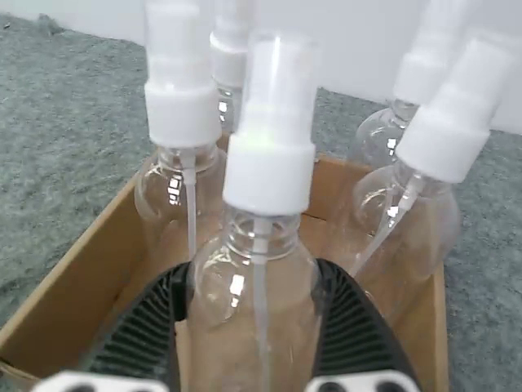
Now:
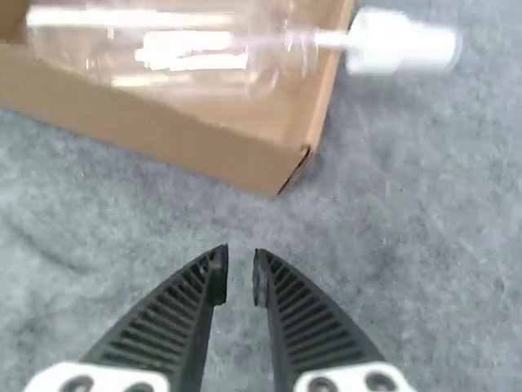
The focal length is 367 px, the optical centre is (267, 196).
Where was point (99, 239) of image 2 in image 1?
out of view
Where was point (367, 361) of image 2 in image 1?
on the gripper
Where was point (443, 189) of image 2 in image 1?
out of view
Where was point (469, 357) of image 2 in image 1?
out of view
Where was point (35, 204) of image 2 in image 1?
out of view
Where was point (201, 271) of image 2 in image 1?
on the gripper
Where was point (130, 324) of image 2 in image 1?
on the gripper
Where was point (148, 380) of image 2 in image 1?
on the gripper
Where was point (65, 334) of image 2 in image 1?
out of view
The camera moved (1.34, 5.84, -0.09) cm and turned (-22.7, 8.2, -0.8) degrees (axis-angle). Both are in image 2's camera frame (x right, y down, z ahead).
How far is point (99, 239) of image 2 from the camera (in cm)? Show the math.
Match in image 1: out of view, so can't triangulate
Estimated depth ≈ 16.1 cm
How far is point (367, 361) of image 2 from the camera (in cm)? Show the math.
Match in image 1: it moves with the camera, so can't triangulate
Estimated depth ≈ 8.3 cm
